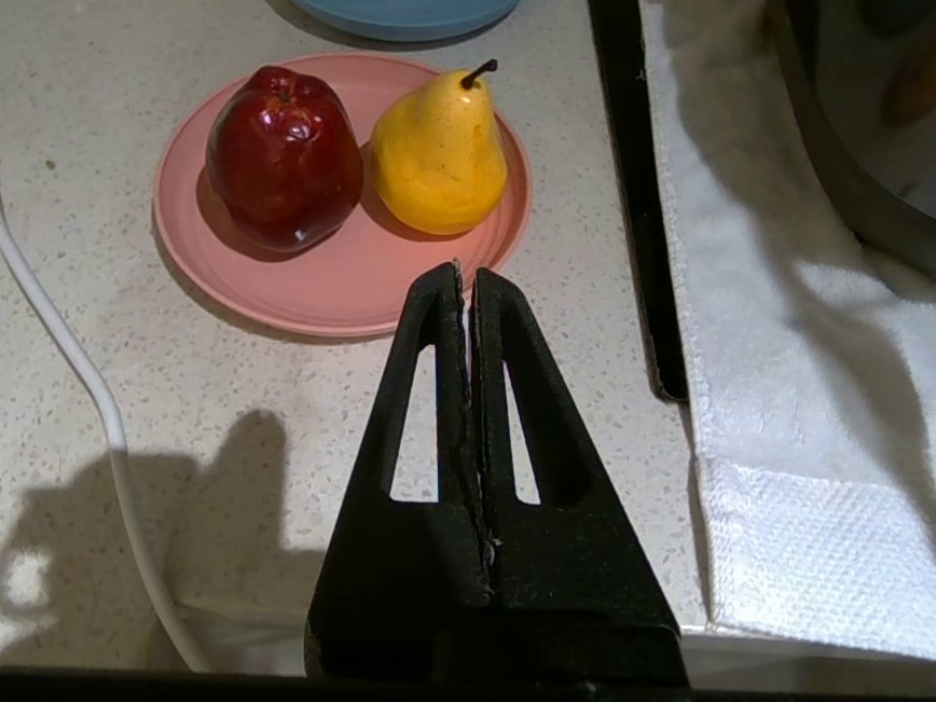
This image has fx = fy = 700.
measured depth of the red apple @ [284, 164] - 29.0 cm.
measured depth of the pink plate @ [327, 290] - 33.4 cm.
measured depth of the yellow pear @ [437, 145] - 31.3 cm.
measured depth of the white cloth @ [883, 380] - 31.5 cm.
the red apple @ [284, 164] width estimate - 6.5 cm.
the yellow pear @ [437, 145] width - 6.1 cm.
